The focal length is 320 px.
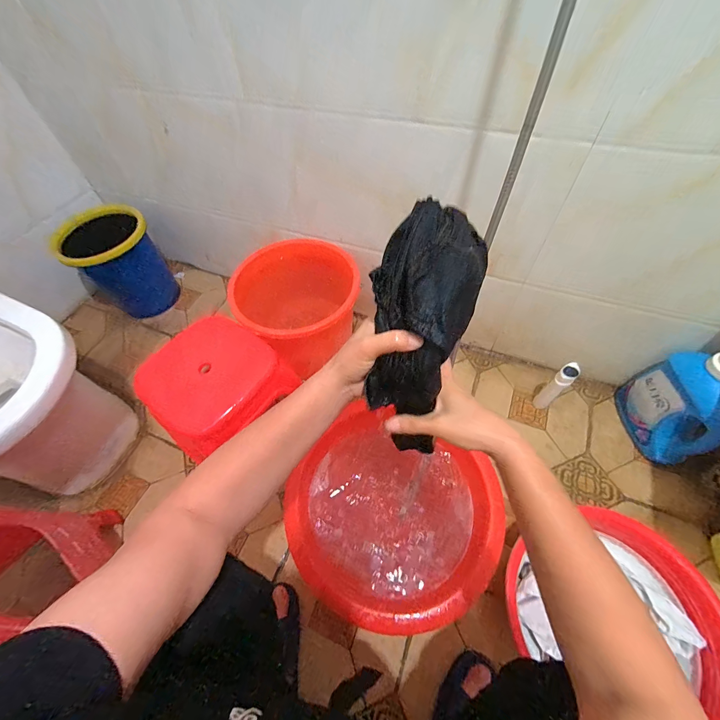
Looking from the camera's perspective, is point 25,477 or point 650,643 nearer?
point 650,643

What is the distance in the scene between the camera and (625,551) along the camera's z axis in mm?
637

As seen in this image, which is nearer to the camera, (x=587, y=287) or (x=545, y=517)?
(x=545, y=517)

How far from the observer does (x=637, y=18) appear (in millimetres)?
394

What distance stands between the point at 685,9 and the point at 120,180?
52.62 inches

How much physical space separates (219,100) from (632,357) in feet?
3.612

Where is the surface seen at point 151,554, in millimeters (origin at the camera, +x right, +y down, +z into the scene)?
(-177, 165, 274)

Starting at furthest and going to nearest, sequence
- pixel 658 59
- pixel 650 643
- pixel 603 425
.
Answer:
1. pixel 603 425
2. pixel 658 59
3. pixel 650 643

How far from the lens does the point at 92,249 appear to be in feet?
3.350

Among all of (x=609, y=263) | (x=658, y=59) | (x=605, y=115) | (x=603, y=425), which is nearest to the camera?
(x=658, y=59)

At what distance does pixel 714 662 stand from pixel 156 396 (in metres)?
1.071

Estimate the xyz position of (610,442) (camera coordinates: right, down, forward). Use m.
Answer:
(0.633, 0.208, 0.812)

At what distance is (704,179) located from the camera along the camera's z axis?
500mm

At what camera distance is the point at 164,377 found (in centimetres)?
66.2

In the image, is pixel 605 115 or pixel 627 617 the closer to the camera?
pixel 627 617

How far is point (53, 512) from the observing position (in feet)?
2.318

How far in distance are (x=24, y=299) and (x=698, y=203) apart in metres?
1.668

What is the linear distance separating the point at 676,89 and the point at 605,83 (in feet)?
0.288

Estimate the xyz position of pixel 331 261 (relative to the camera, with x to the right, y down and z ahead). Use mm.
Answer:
(-73, -255, 834)

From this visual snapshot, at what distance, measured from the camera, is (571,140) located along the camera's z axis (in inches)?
20.20

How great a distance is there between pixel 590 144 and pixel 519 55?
17.2 centimetres

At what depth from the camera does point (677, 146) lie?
482 mm

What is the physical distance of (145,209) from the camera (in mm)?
1093
